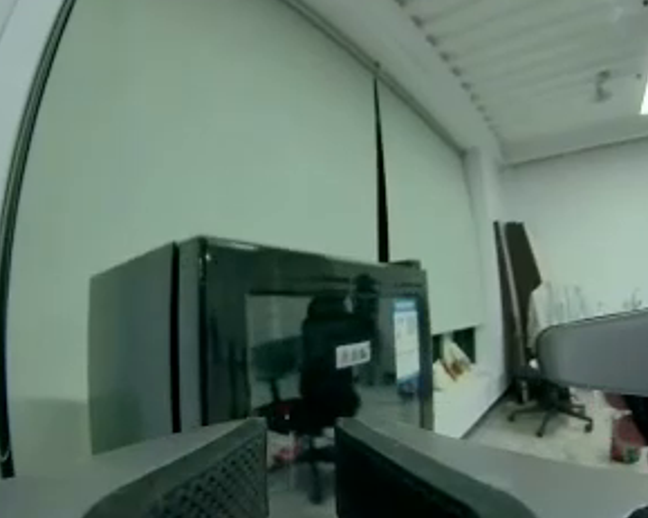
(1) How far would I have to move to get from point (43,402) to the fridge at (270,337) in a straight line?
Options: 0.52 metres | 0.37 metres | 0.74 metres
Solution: 0.74 metres
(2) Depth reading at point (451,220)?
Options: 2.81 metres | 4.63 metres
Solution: 2.81 metres
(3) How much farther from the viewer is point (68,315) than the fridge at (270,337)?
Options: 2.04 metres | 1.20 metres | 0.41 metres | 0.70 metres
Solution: 0.41 metres
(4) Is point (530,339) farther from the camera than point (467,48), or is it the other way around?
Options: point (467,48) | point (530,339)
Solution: point (530,339)
